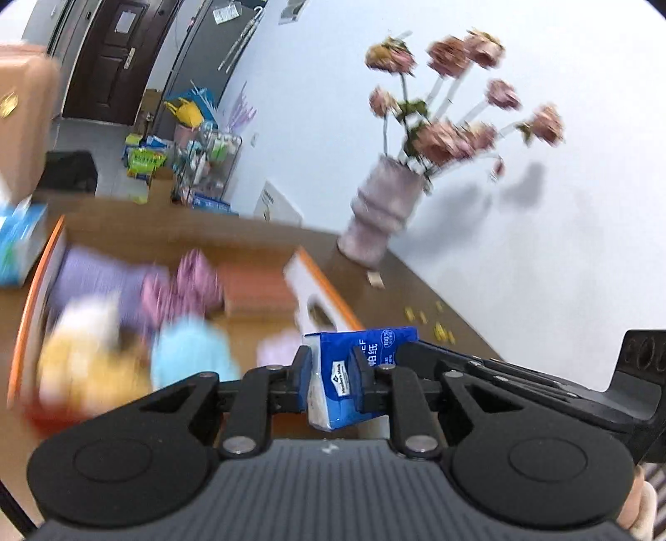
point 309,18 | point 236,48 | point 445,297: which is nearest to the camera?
point 445,297

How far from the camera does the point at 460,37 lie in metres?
0.708

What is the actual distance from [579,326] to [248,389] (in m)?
0.695

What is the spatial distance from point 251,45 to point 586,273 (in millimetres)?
2832

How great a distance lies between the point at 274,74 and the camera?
5.367 feet

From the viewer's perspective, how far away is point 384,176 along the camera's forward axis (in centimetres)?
61.8

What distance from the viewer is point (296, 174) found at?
1350mm

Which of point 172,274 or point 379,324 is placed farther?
point 379,324

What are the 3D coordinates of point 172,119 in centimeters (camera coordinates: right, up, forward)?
(-143.2, 142.2, 226.0)

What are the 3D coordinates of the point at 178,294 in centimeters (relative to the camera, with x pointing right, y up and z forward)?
(-15.1, -1.6, 28.1)

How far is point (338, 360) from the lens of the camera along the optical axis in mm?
148

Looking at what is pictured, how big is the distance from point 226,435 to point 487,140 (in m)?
0.618

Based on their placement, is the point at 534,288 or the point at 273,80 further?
the point at 273,80

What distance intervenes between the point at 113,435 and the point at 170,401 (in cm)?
2.5

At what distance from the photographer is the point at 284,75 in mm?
1540

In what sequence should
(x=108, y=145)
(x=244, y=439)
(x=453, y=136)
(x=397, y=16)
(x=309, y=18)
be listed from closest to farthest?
(x=244, y=439), (x=453, y=136), (x=397, y=16), (x=309, y=18), (x=108, y=145)

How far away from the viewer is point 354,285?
59.8 cm

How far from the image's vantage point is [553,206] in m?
0.555

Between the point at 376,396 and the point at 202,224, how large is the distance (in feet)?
1.673

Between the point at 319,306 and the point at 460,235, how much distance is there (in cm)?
51.4

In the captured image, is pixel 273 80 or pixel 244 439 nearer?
pixel 244 439

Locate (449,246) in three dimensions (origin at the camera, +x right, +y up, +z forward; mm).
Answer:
(306, 83, 769)

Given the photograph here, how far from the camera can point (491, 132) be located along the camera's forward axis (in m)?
0.512
